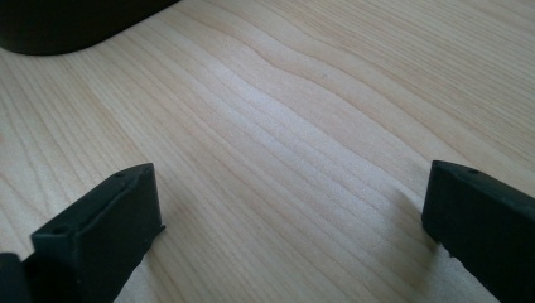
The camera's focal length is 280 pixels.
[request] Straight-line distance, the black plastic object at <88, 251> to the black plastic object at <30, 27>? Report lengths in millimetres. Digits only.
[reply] 115
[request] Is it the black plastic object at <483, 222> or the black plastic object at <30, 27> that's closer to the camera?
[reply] black plastic object at <483, 222>
